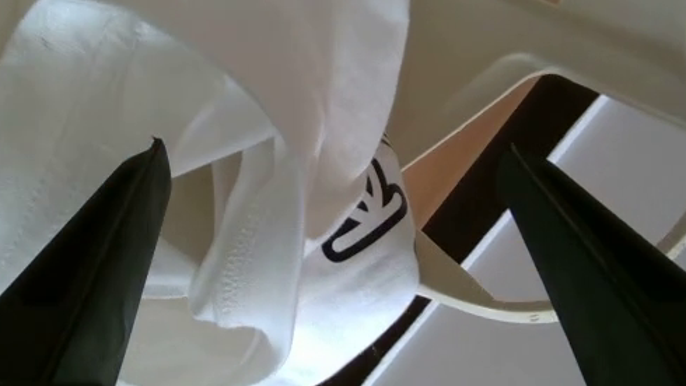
Operator: Depth to point (410, 371), please. Give it in mm. Just the number.
Robot: 713
Operator: Could you estimate how far point (585, 113) is from the camera? Give it in mm. Just the number.
Robot: 650
Operator: Estimate the camera's range to point (608, 134). Give it in mm. Just the number.
Robot: 623
Operator: Next, the distance between point (489, 231) and point (613, 151). Give it in mm. Just the number.
Robot: 190
Operator: Let me check the distance from point (608, 134) to point (494, 119). Give it in mm. Just the number.
Robot: 144
Operator: What depth does the camera see point (489, 231) at? Give it in mm. Just the number.
Robot: 681
